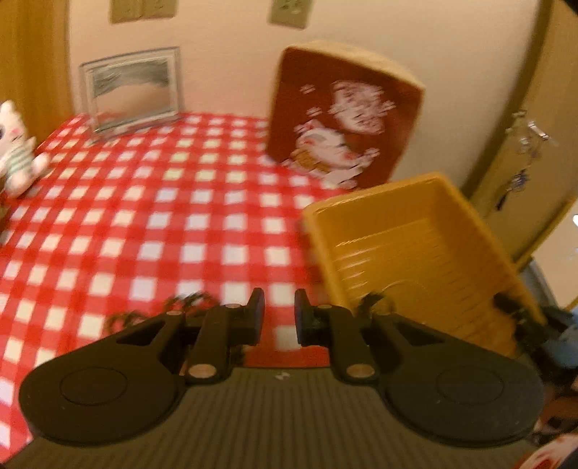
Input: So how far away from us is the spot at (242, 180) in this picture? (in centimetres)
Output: 42.5
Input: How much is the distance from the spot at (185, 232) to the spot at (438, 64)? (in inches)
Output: 27.7
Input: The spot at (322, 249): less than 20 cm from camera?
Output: no
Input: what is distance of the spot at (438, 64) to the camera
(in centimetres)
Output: 51.1
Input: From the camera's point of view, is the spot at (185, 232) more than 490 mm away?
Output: no
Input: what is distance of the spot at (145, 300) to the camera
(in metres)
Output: 0.255
